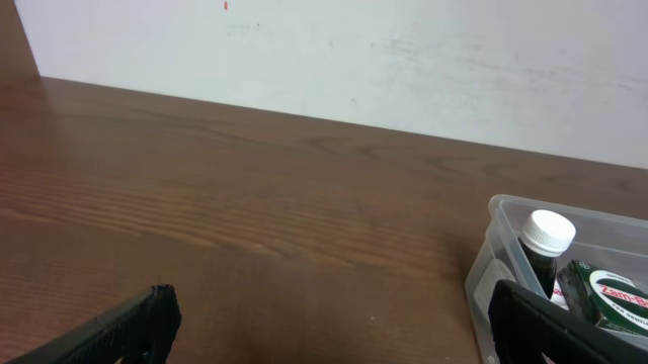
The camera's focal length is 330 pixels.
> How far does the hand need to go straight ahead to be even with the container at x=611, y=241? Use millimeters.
169 mm
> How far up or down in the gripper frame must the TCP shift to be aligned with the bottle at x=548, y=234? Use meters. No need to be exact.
down by 0.06 m
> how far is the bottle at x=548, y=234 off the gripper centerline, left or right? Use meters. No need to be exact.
right by 0.15 m
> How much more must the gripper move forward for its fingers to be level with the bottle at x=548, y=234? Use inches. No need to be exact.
5 in
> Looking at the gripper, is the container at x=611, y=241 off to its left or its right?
right
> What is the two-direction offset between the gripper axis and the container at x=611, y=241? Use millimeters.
right by 254 mm / down by 103 mm
